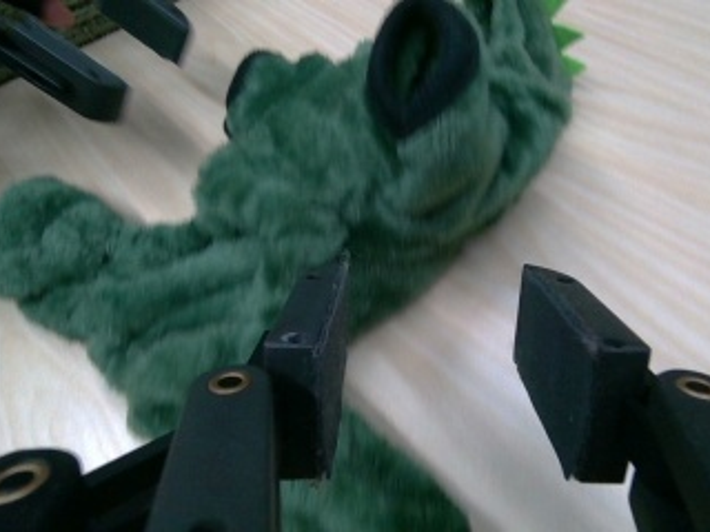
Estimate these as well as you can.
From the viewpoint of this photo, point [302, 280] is 9.5 centimeters away.
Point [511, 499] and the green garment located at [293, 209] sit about 12.1 centimeters from each other.
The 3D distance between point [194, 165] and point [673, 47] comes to 27.3 centimeters.
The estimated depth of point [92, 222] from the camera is 21.0 centimeters.
